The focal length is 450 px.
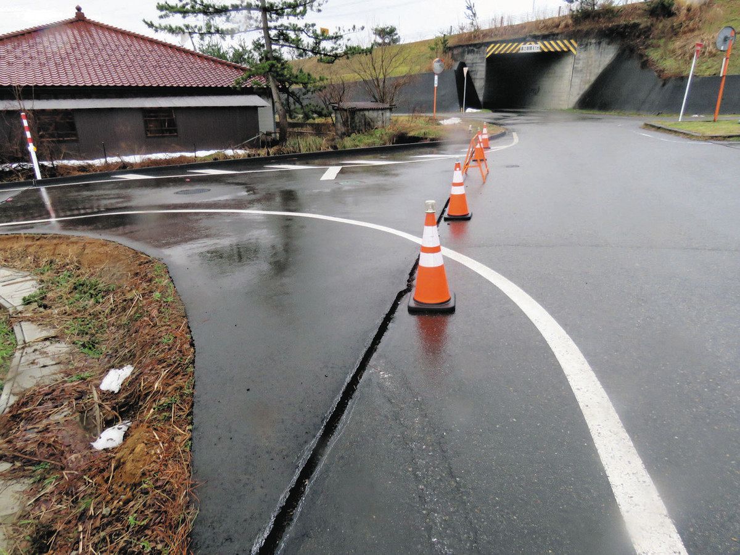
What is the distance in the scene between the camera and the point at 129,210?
8719 mm

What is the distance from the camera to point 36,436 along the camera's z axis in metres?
2.89

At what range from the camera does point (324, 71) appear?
1842 inches

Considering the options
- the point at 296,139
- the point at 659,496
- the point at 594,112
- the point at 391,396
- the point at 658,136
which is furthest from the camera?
the point at 594,112

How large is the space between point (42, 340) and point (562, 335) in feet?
15.1

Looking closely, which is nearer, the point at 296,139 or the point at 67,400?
the point at 67,400

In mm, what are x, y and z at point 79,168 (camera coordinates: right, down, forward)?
(-9916, -3741, 15211)

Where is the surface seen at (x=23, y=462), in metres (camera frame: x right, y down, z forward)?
(-2.09, 1.12, 2.69)

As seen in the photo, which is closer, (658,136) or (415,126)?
(658,136)

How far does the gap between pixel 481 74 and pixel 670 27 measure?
1322cm

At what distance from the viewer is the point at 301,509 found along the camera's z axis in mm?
1963

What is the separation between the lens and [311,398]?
271 centimetres

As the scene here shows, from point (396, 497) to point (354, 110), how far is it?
60.8 feet

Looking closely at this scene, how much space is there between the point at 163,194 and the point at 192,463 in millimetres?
9297

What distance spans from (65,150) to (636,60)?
33174 millimetres

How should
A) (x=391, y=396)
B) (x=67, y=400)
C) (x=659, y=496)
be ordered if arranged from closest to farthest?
(x=659, y=496) → (x=391, y=396) → (x=67, y=400)

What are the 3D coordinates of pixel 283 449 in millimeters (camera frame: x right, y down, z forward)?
(-446, 890, 2307)

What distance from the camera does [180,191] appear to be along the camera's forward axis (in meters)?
10.5

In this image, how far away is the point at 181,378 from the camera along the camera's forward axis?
9.93ft

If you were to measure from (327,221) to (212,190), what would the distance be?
4.83m

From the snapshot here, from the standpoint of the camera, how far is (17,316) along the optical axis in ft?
15.3

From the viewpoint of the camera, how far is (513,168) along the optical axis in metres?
11.0

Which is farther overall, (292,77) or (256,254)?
(292,77)
